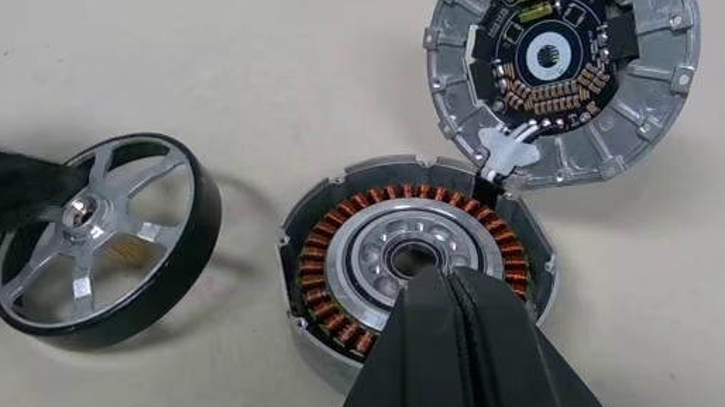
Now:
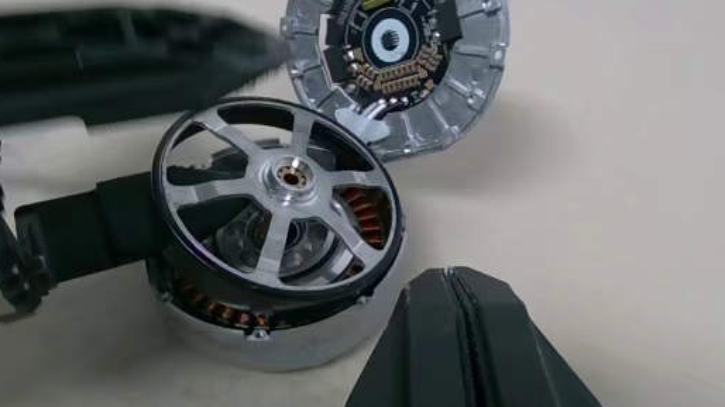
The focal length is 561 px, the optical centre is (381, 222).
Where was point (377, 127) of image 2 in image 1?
[525, 151]
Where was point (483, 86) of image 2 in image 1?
[659, 114]
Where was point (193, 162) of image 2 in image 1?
[328, 175]
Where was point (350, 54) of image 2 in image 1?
[500, 69]
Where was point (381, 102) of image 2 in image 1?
[532, 123]
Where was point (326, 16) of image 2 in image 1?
[476, 27]
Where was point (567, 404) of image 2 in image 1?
on the gripper
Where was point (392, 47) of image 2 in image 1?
[550, 63]
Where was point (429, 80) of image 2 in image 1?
[591, 103]
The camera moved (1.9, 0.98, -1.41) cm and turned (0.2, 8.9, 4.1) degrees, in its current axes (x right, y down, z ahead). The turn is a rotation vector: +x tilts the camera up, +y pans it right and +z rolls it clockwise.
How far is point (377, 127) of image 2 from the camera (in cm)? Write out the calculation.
Match in image 1: (525, 151)
Lens distortion: small
Without the rotation = (525, 151) rotated by (-0.2, -8.9, -4.1) degrees = (430, 148)
Disparity in x = 430 - 377 = 53 px
Pixels from centre = 430 - 381 = 49 px
Depth = (focal length * move right - pixels from centre * move ahead) / disparity = (561 * 1.9 - 49 * (-1.41)) / 53 = (1065.9 - (-69.09)) / 53 = 1134.99 / 53 = 21.4 cm
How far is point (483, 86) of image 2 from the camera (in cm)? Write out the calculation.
Match in image 1: (659, 114)
Lens distortion: small
Without the rotation = (659, 114) rotated by (-0.2, -8.9, -4.1) degrees = (550, 107)
Disparity in x = 550 - 483 = 67 px
Pixels from centre = 550 - 381 = 169 px
Depth = (focal length * move right - pixels from centre * move ahead) / disparity = (561 * 1.9 - 169 * (-1.41)) / 67 = (1065.9 - (-238.29)) / 67 = 1304.19 / 67 = 19.5 cm
